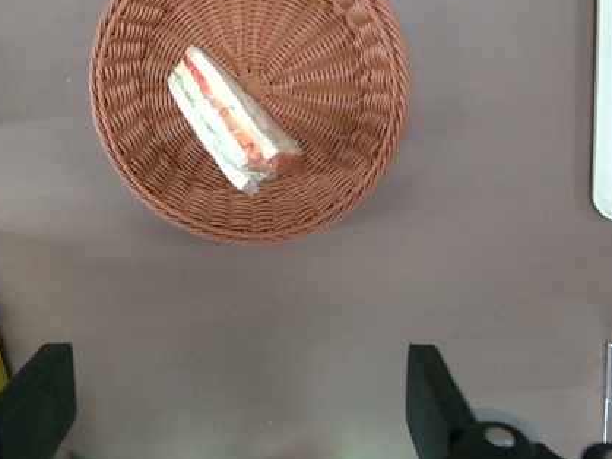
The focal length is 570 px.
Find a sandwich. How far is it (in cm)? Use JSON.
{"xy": [228, 119], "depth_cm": 48.2}
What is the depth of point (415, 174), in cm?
59.3
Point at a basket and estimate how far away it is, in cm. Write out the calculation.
Position in the image: (139, 149)
Edges: (89, 83), (408, 83)
Size in the image = 408 - 89 = 319 px
True size ≈ 28.9 cm
Distance = focal length × true size / size in the image = 570 × 28.9 / 319 = 51.6 cm
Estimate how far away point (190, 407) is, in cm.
67.8
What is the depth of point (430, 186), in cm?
59.7
